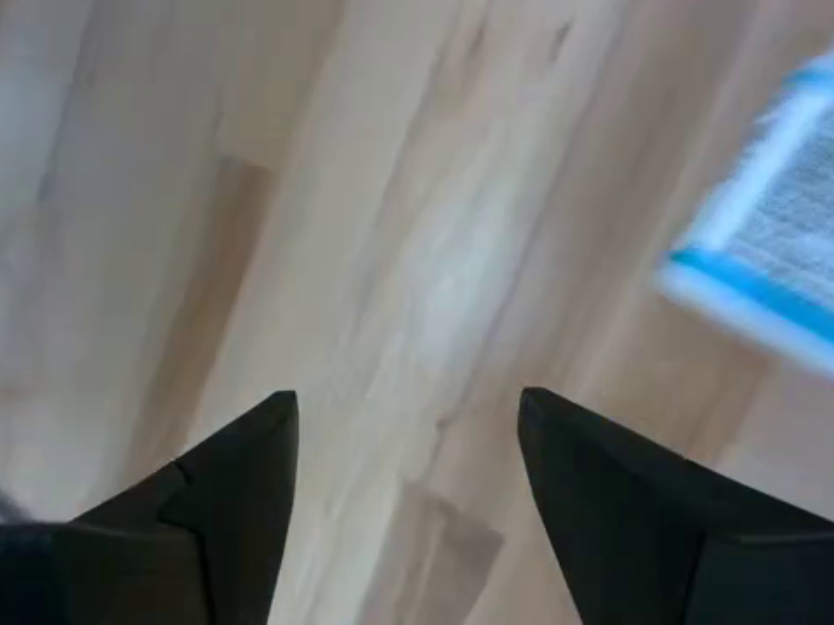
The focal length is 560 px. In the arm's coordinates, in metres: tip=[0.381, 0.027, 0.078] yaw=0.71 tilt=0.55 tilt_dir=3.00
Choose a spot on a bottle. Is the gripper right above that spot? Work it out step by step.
Bottle: at (814, 226)
Spot straight below the gripper: (485, 388)
Offset right in the picture ≈ 0.080 m
Offset up in the picture ≈ 0.041 m
Picture right, in the arm's axes = (cos(yaw), sin(yaw)) = (cos(0.71), sin(0.71)) = (0.758, 0.652)
Picture up, in the arm's axes = (-sin(yaw), cos(yaw)) = (-0.652, 0.758)
Move = offset right * picture right + offset up * picture up = 0.080 * (0.758, 0.652) + 0.041 * (-0.652, 0.758) = (0.034, 0.083) m
Target = tip + move = (0.381, 0.027) + (0.034, 0.083) = (0.415, 0.110) m
Length of the move = sqrt(0.034^2 + 0.083^2) = 0.090 m
Lined up (within 0.02 m)? 0.090 >= 0.02, so no
